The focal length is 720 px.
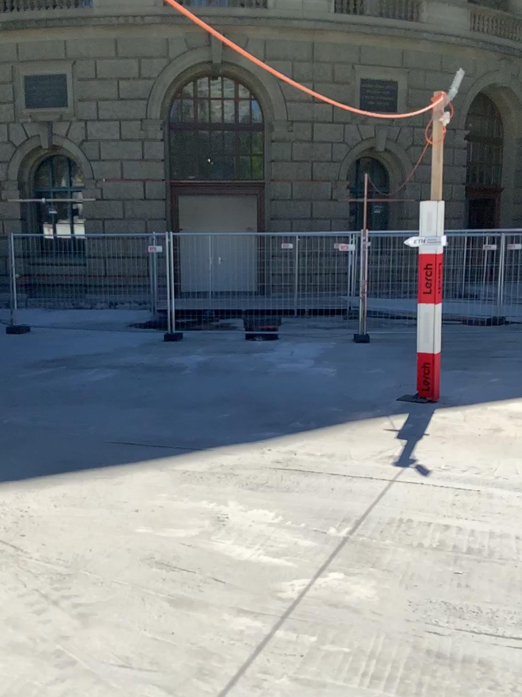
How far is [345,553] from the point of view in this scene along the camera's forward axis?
3510 millimetres

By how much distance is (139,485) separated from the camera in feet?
14.7

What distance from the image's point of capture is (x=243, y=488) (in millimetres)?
4457

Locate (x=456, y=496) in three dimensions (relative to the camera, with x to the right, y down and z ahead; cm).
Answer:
(117, 88, 427)

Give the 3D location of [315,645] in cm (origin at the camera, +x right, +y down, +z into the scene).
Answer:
(20, 112, 268)

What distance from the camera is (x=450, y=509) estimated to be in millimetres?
4057

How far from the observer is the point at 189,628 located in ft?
9.17

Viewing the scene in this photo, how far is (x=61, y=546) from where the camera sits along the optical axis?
3.55 meters

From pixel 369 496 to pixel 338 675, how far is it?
6.18 feet

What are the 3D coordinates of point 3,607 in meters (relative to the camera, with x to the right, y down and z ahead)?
(-1.06, 1.07, 2.92)

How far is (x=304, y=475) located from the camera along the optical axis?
15.5ft

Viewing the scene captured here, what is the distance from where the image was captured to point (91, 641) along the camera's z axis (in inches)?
105

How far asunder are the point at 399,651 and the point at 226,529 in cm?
138

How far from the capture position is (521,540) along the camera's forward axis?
3652mm
